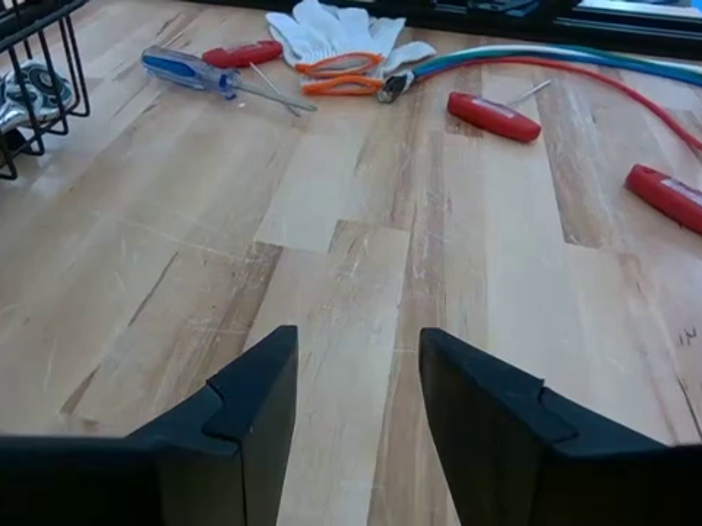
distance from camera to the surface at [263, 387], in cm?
7.3

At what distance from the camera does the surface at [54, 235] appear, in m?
0.266

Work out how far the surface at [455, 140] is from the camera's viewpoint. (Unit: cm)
37.6

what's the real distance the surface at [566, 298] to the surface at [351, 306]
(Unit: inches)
4.6

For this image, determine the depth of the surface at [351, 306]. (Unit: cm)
24.7

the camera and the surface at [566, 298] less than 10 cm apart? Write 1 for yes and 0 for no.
0

